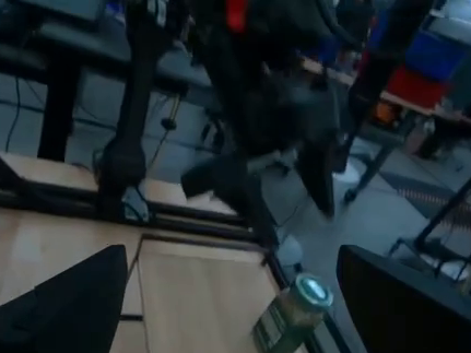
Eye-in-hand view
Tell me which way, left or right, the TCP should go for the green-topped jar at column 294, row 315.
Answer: Right
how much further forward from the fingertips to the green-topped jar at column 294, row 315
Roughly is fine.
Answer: About 8 in
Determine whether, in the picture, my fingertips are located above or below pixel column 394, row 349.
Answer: Above
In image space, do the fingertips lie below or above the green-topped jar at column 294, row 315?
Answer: Above
